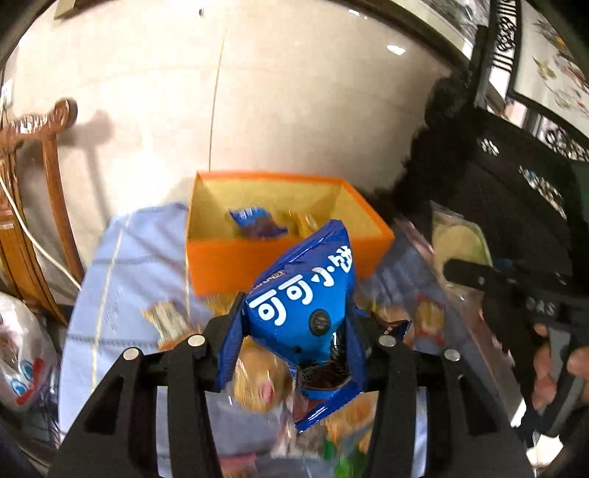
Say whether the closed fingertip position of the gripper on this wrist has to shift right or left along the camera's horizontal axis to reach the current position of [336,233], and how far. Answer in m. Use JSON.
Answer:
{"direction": "right", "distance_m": 0.028}

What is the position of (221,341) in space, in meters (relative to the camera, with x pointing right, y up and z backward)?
(-0.026, -0.037, -0.076)

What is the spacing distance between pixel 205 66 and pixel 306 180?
33.4 cm

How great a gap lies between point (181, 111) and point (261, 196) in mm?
258

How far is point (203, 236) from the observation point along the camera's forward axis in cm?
40.1

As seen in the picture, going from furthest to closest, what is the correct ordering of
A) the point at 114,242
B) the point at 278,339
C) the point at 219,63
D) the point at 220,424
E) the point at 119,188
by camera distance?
the point at 119,188 > the point at 114,242 > the point at 219,63 > the point at 220,424 > the point at 278,339

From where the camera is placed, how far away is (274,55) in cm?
32.7

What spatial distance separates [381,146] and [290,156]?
0.244m

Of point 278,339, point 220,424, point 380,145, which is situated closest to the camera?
point 278,339

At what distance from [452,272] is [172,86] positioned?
513 mm

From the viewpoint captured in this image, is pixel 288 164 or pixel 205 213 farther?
pixel 288 164

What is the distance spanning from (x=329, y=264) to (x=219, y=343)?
0.068 m

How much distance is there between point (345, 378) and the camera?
0.100 m

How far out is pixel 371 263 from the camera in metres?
0.402

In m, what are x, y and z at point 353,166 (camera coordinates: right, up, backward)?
(0.159, 0.197, -0.545)

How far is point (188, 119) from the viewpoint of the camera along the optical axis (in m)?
0.375

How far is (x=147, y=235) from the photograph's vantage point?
40.3 cm

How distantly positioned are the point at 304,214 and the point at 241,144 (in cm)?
20.8

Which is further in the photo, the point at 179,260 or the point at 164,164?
the point at 164,164

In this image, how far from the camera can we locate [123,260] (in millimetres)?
344

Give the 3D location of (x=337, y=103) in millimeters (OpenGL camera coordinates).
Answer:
(101, 306, -425)

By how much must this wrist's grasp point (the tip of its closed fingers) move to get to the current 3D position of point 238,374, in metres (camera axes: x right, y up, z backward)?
(-0.057, -0.108, -0.081)

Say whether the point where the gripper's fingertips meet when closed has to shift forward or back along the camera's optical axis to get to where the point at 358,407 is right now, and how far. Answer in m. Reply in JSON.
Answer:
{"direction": "forward", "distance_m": 0.069}

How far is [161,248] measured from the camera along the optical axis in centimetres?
39.0

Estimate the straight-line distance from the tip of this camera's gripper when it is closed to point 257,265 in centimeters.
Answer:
19.3

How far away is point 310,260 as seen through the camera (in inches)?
4.77
